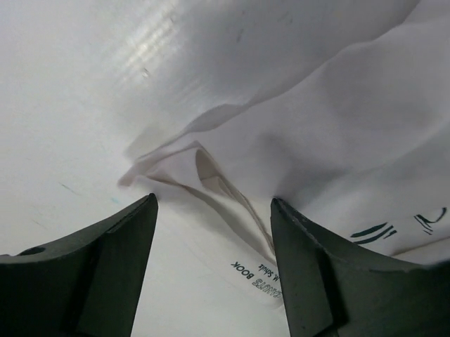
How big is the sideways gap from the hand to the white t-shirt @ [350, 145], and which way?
6.8 centimeters right
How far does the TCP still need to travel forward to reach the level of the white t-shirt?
Around 1.5 centimeters
